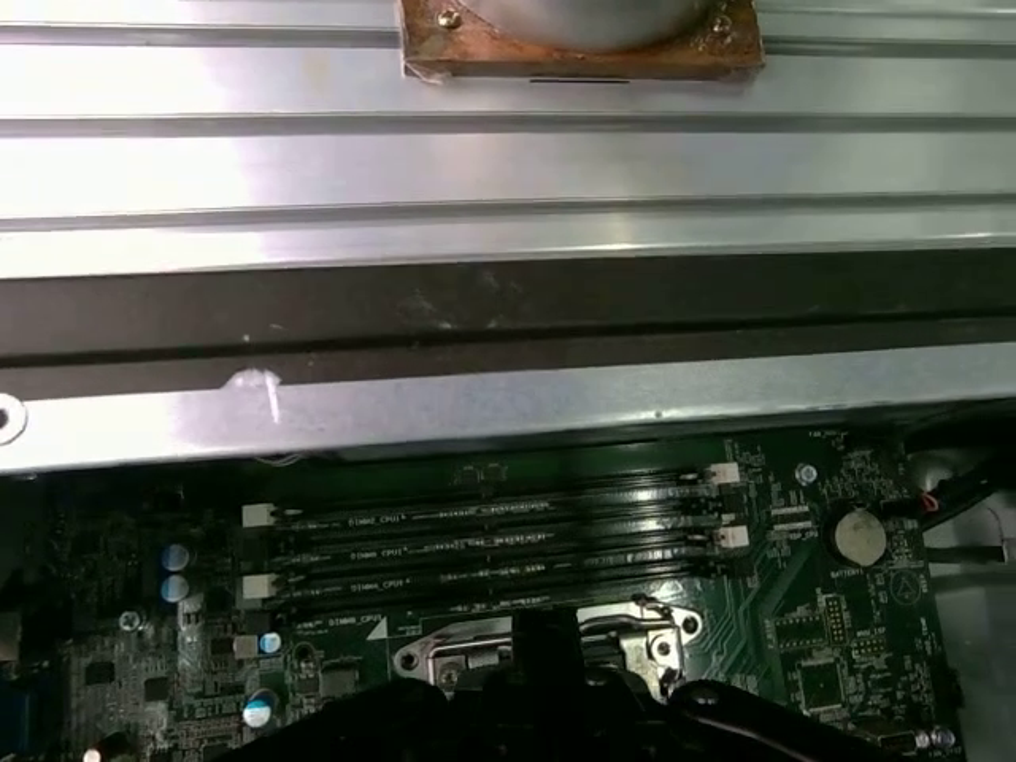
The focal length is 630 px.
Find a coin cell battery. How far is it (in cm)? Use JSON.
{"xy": [861, 535], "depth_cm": 22.4}
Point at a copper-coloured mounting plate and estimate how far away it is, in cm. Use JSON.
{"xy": [581, 50], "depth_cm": 26.5}
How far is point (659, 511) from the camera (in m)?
0.22
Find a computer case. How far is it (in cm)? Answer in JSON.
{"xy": [508, 318], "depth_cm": 6.5}
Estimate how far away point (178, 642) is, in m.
0.19
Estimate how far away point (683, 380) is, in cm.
6.9
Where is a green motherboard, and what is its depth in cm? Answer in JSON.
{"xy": [824, 635], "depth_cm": 22.1}
